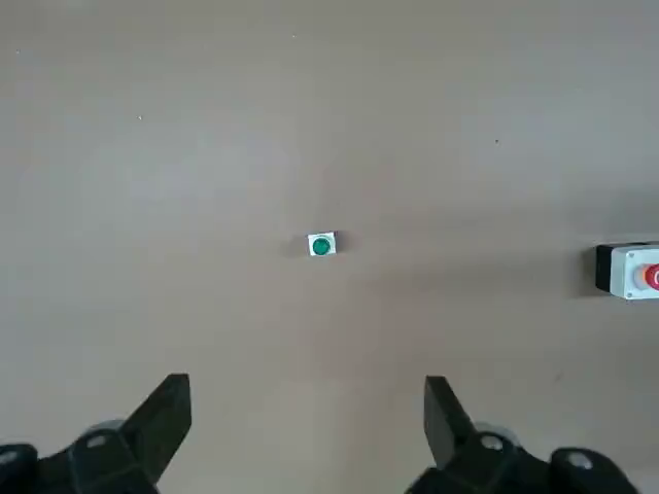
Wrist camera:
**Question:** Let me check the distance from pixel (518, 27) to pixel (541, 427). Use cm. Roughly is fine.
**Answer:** 62 centimeters

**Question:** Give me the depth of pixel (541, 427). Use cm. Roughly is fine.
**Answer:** 66 centimeters

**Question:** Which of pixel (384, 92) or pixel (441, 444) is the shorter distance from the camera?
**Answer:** pixel (441, 444)

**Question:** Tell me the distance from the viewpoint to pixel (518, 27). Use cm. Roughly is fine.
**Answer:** 56 centimeters

